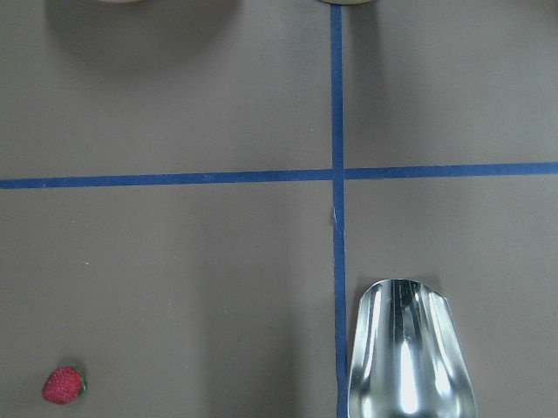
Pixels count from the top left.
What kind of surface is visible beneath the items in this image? A flat grey surface
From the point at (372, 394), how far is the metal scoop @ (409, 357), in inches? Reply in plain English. Around 1.7 in, point to point.
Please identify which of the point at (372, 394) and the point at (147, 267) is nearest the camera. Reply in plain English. The point at (372, 394) is closer.
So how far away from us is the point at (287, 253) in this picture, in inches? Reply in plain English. Depth: 14.5 in.
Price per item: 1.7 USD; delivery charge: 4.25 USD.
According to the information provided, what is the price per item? 1.7 USD
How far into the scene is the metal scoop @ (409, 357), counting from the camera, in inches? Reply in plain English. 13.0 in from the camera.
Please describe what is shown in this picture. A small red strawberry-like item and a shiny, tapered metallic object are seen on a grey surface crossed by blue lines.
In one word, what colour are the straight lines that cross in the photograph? Blue
